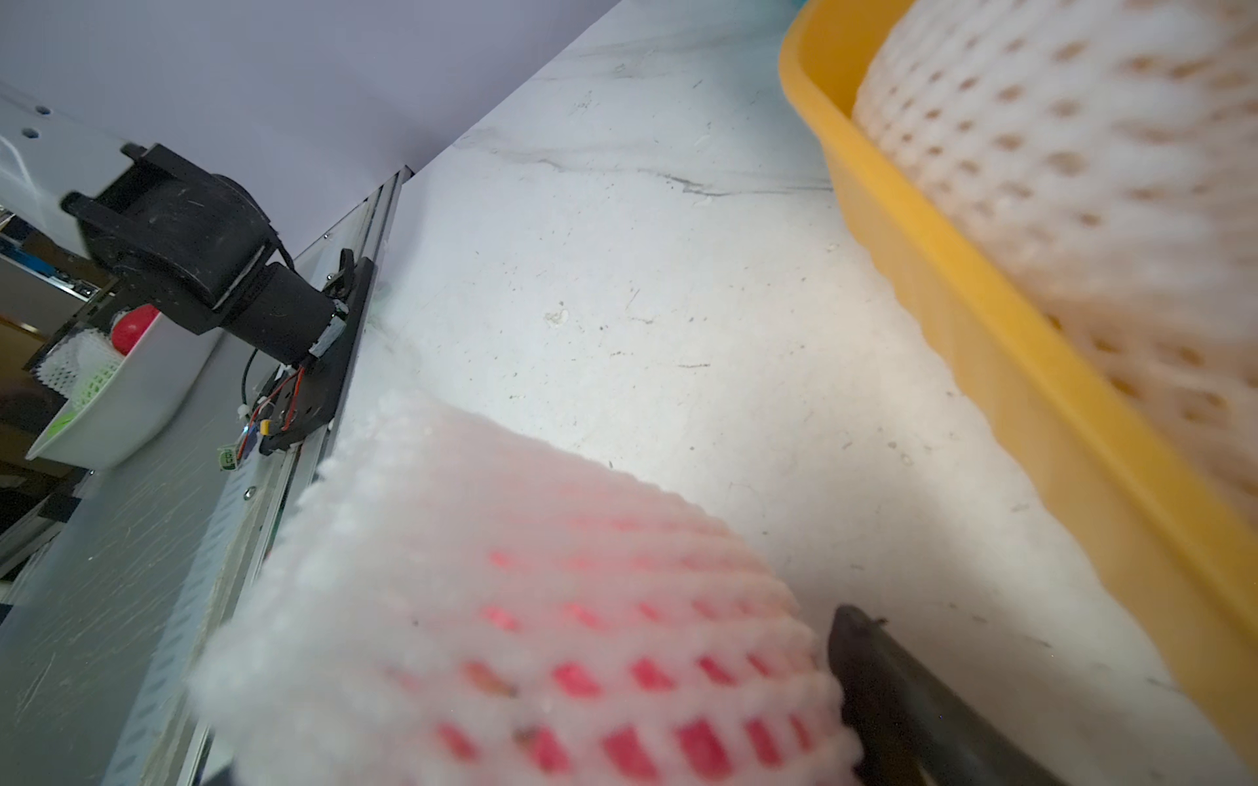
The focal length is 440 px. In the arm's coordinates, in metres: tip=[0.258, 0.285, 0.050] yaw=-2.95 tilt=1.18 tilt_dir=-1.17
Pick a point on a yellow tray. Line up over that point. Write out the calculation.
Yellow tray: at (1142, 500)
Where the gripper would land: (685, 662)
Gap right in the image ≈ 0.079 m
Gap up in the image ≈ 0.003 m
Image right, in the arm's axes = (cos(yaw), sin(yaw)) = (cos(-2.95), sin(-2.95)) = (-0.982, -0.190)
Image up, in the arm's axes = (-sin(yaw), cos(yaw)) = (0.190, -0.982)
Move = gap right × image right + gap up × image up = 0.079 × (-0.982, -0.190) + 0.003 × (0.190, -0.982) = (-0.077, -0.018) m
Target = tip + move = (0.258, 0.285) + (-0.077, -0.018) = (0.181, 0.267) m
Length of the move = √((-0.077)² + (-0.018)²) = 0.079 m
Lined up before the move (within 0.02 m)? 0.079 ≥ 0.02, so no
